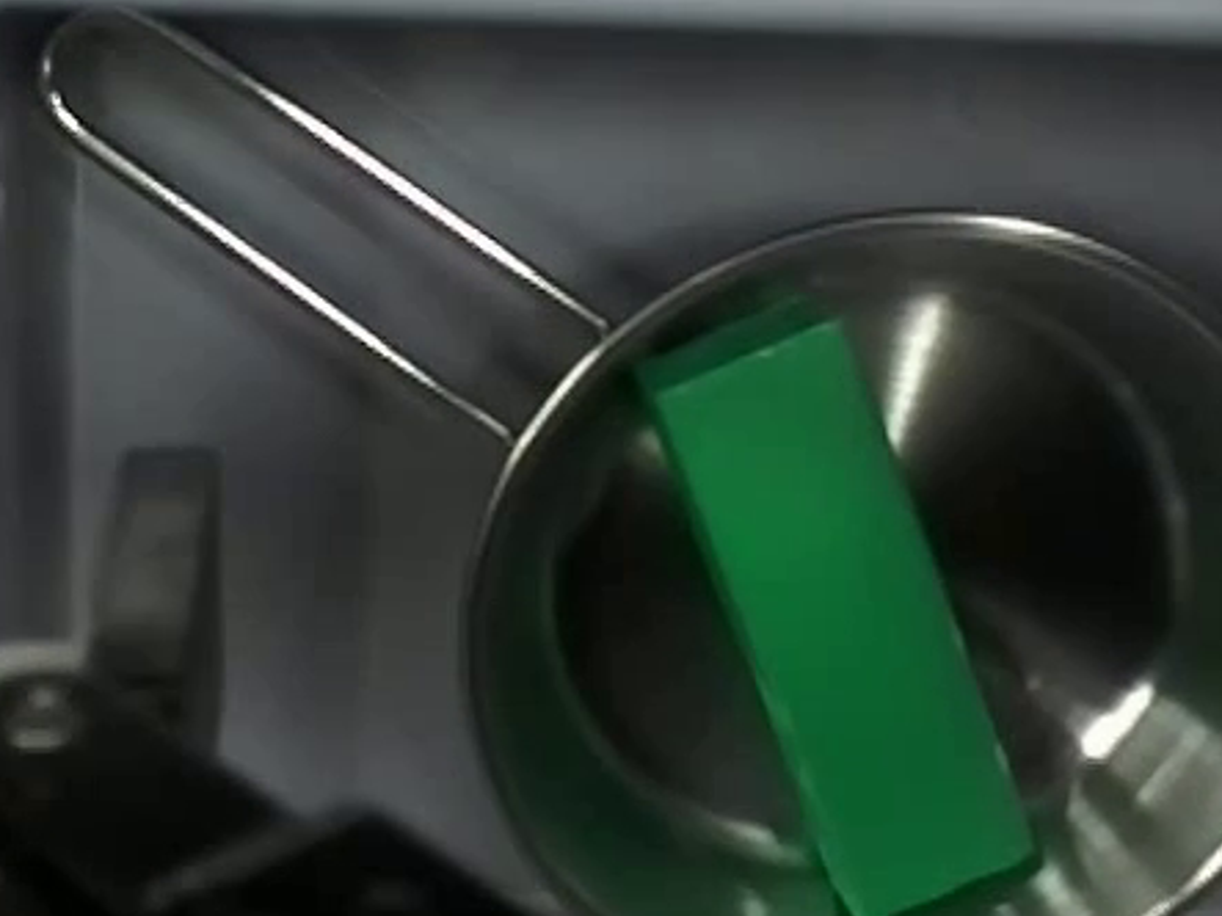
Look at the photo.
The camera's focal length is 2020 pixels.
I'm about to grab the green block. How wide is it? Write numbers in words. Three centimetres.
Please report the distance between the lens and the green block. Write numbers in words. Twenty-eight centimetres.
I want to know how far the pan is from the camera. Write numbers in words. Twenty-nine centimetres.
